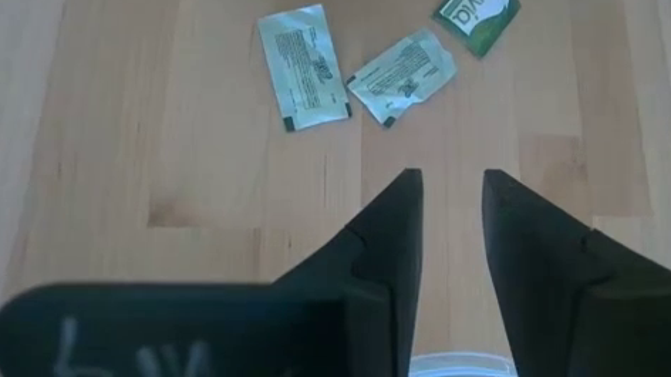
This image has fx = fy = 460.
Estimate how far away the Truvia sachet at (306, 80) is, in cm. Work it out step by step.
Real size ≈ 6.1 cm
Opposite edges: (289, 12), (318, 123)
Apparent size = √((318 - 289)² + (123 - 12)²) = 115 px
Distance = focal length × real size / apparent size = 460 × 6.1 / 115 = 24.4 cm
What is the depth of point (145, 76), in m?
0.21
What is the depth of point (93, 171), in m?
0.20
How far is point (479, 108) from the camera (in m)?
0.27
